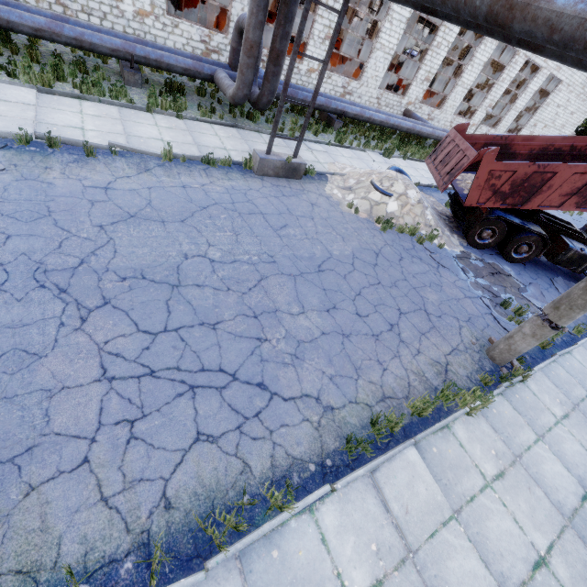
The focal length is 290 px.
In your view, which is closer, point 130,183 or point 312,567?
point 312,567

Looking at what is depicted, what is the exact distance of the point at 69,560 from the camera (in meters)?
2.79

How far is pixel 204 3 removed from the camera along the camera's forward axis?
54.6 feet

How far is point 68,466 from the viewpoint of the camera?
324 centimetres

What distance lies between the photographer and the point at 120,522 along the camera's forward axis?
3080 mm

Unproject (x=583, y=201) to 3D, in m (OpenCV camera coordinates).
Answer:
(9.22, -2.93, 9.32)

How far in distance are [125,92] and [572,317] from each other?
1387 cm

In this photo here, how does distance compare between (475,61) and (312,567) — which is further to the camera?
(475,61)

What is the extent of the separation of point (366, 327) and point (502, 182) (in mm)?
7260

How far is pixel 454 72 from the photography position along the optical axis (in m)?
36.1

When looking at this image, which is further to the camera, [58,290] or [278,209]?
[278,209]

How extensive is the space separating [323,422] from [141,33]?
17796 millimetres

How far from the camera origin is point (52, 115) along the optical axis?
7926mm

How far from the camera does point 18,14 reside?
8711 millimetres

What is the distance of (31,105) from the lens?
7922 mm

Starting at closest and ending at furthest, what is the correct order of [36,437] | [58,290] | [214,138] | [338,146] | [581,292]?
[36,437], [58,290], [581,292], [214,138], [338,146]

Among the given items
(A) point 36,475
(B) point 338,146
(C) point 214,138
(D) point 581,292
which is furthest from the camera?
(B) point 338,146

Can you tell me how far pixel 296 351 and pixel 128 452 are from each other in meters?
2.83

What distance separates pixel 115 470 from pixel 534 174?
12.4m

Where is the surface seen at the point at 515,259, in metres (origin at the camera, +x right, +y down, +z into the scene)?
(8.50, -1.31, 11.21)

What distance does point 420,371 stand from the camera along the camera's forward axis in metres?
5.97

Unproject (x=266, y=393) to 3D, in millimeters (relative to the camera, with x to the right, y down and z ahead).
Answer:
(-421, 1561, 4562)

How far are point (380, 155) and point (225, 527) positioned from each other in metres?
16.6
